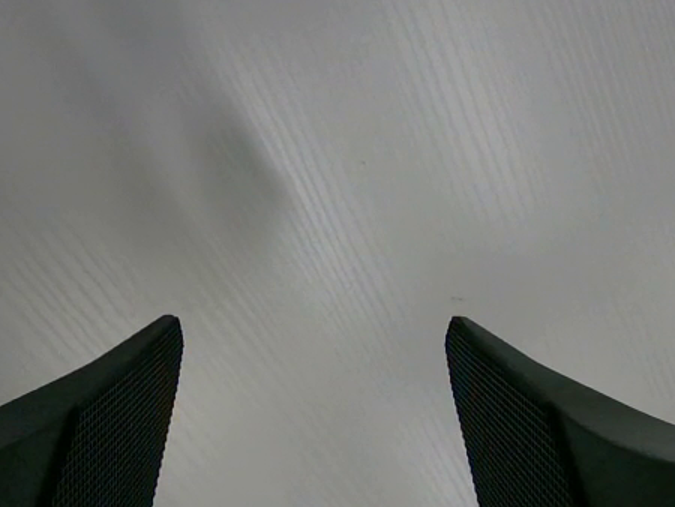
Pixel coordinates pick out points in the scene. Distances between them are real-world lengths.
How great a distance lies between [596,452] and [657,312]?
264 mm

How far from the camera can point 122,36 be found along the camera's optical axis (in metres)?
0.195

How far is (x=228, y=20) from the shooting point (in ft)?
0.668

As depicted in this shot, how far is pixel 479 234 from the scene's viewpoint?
0.841ft

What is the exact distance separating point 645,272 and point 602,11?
0.412 feet

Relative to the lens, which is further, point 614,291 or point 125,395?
point 614,291

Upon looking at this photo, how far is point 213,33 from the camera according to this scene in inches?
8.01

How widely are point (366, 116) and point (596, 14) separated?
4.22 inches

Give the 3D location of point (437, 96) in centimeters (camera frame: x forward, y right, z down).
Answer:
(23.3, 3.9, -6.2)

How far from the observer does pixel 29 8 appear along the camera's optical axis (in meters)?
0.185

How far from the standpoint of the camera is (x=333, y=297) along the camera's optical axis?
24.5cm

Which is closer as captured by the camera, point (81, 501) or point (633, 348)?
point (81, 501)

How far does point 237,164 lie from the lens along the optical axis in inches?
8.59

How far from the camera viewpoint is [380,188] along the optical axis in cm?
23.7

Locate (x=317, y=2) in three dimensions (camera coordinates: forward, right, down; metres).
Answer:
(0.211, -0.007, -0.090)

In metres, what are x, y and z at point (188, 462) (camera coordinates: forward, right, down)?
(0.246, -0.063, 0.089)

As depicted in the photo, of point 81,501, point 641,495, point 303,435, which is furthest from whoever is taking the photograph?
point 303,435

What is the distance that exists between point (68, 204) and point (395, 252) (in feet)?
0.417

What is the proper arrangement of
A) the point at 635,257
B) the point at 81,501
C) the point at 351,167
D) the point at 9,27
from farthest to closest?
the point at 635,257 → the point at 351,167 → the point at 9,27 → the point at 81,501

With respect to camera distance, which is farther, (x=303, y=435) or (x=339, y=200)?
(x=303, y=435)

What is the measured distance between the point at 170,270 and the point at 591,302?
0.197 meters

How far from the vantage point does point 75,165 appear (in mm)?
202

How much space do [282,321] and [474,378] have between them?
0.414 ft
